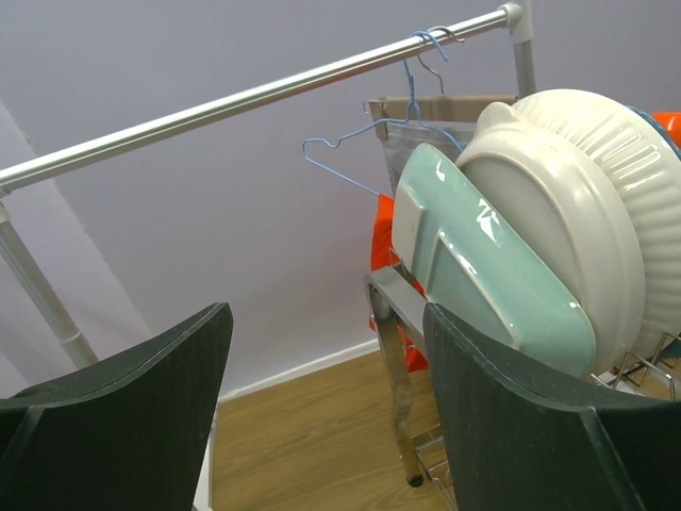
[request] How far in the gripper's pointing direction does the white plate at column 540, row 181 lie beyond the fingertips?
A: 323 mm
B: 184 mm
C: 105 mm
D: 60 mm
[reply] C: 105 mm
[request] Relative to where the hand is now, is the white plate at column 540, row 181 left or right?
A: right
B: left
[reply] A: right
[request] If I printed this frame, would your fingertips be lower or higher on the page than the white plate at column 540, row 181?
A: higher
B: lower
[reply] B: lower
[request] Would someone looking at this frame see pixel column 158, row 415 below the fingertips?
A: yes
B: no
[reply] A: yes
